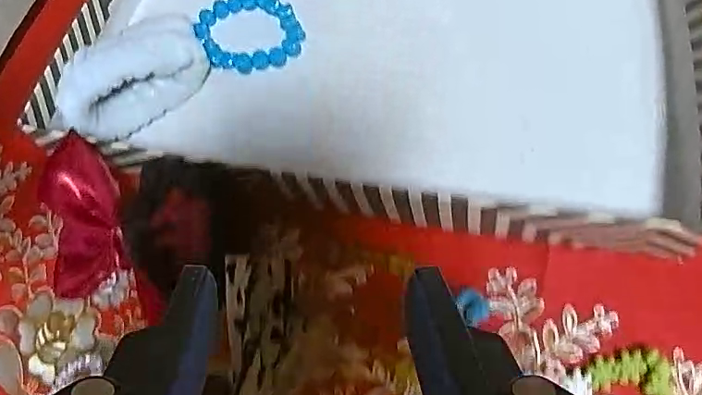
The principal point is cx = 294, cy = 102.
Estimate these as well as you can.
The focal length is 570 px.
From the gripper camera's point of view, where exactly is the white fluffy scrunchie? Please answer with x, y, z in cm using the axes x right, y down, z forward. (-8.2, -3.3, 27.8)
